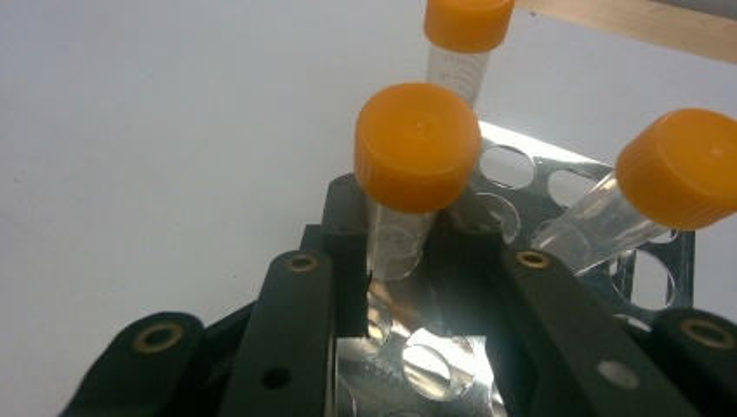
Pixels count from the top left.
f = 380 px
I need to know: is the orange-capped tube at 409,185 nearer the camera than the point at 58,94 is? yes
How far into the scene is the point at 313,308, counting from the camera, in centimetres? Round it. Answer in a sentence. Relative to the camera, the point at 313,308 sits at a depth of 6 centimetres.
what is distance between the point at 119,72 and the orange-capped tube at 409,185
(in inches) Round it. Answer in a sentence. The Euclidean distance from the point at 119,72 to the orange-capped tube at 409,185 measures 11 inches.
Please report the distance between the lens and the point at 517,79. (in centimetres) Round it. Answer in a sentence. In this image, the depth of the point at 517,79 is roughly 26 centimetres.
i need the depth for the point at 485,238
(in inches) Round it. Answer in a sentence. The range from the camera to the point at 485,238 is 3 inches.
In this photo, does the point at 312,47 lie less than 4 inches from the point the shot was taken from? no
